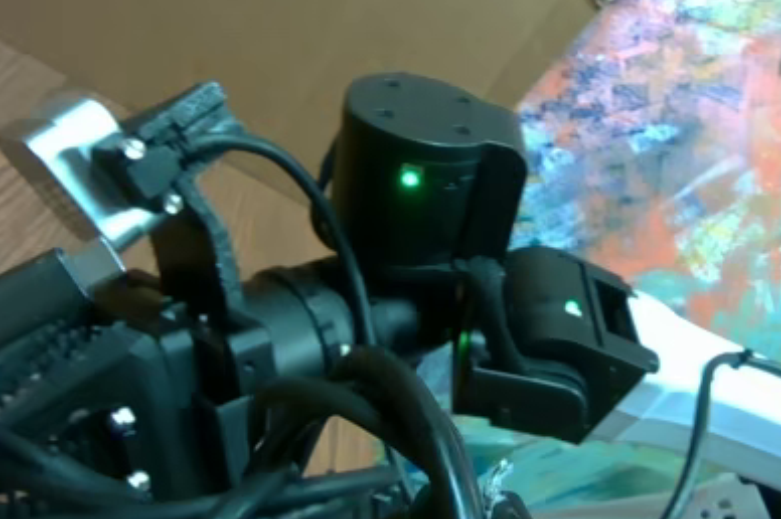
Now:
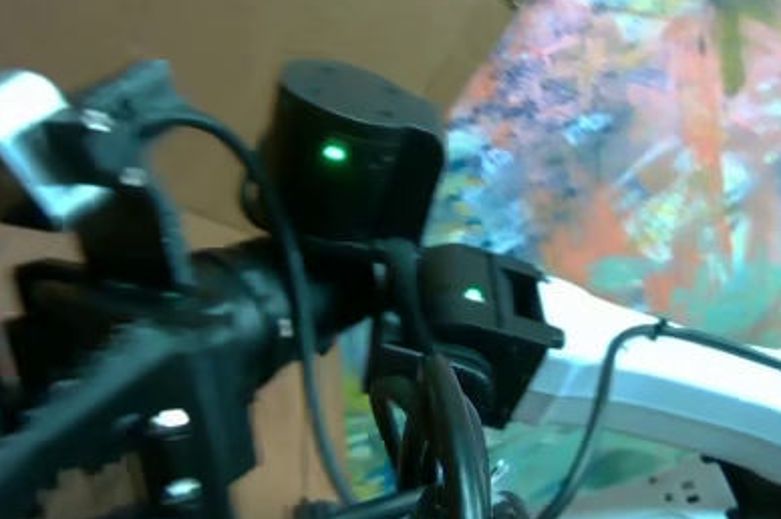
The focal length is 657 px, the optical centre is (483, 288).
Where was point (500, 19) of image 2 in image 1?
[580, 16]
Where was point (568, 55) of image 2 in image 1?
[644, 61]
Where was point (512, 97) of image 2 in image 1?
[581, 98]
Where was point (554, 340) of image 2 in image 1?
moved
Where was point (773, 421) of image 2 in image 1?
out of view
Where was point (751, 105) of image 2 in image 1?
out of view
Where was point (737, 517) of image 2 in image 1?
out of view
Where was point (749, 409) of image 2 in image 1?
out of view
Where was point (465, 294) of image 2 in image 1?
moved
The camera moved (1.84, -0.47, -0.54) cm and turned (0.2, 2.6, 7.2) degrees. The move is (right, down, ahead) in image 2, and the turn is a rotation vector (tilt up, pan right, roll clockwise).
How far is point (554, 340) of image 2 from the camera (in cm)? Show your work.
In image 1: it moved, so can't triangulate
Estimated depth ≈ 29.3 cm
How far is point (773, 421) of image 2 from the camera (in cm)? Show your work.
In image 1: out of view, so can't triangulate
Estimated depth ≈ 34.3 cm
